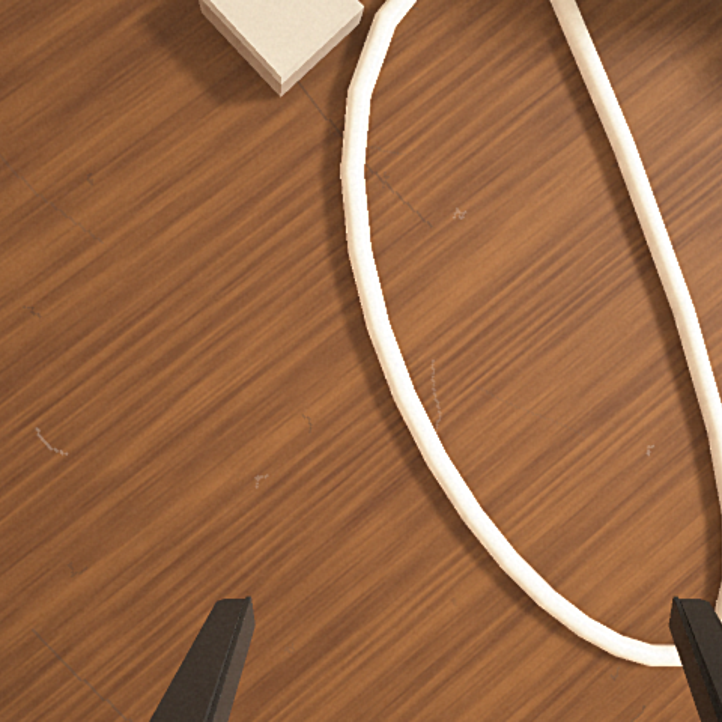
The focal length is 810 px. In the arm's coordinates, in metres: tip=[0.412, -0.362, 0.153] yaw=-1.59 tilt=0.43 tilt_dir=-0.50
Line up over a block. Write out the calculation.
Block: at (283, 33)
Going straight down, the gripper lands at: (380, 477)
Offset right in the image ≈ -0.024 m
Offset up in the image ≈ 0.116 m
Image right, in the arm's axes = (cos(yaw), sin(yaw)) = (cos(-1.59), sin(-1.59)) = (-0.019, -1.000)
Image up, in the arm's axes = (-sin(yaw), cos(yaw)) = (1.000, -0.019)
Move = offset right × image right + offset up × image up = -0.024 × (-0.019, -1.000) + 0.116 × (1.000, -0.019) = (0.116, 0.022) m
Target = tip + move = (0.412, -0.362) + (0.116, 0.022) = (0.528, -0.340) m
Length of the move = √(0.116² + 0.022²) = 0.118 m
Lined up before the move (within 0.02 m)? 0.118 ≥ 0.02, so no
